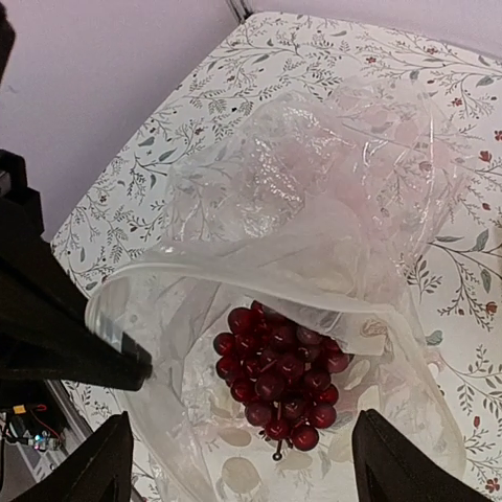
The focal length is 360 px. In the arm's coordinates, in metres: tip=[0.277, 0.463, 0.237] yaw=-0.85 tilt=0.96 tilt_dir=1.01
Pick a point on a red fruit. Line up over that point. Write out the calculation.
Red fruit: at (323, 413)
Where the gripper would land: (342, 413)
Gap right in the picture ≈ -0.007 m
Gap up in the picture ≈ 0.002 m
Picture right, in the arm's axes = (cos(yaw), sin(yaw)) = (cos(-0.85), sin(-0.85)) = (0.660, -0.751)
Picture up, in the arm's axes = (-sin(yaw), cos(yaw)) = (0.751, 0.660)
Move = gap right · picture right + gap up · picture up = -0.007 · (0.660, -0.751) + 0.002 · (0.751, 0.660) = (-0.003, 0.007) m
New position = tip + move = (0.277, 0.463) + (-0.003, 0.007) = (0.274, 0.470) m
Distance to move = √((-0.003)² + 0.007²) = 0.008 m
Lined up before moving (within 0.02 m)? 0.008 < 0.02, so yes
